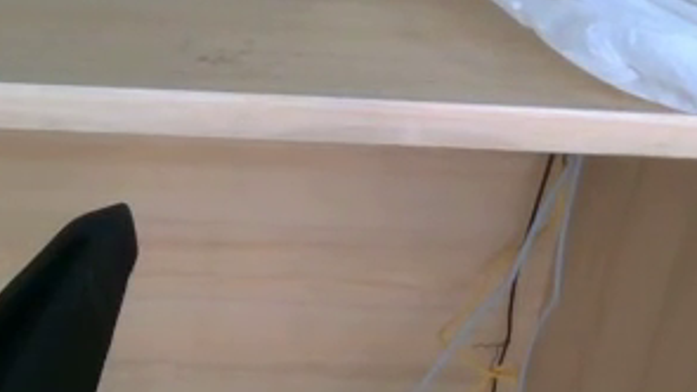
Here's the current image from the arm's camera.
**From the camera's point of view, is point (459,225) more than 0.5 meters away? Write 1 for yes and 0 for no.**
1

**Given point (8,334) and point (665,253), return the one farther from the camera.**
Point (665,253).

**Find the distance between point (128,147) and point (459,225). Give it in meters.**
0.352 meters.

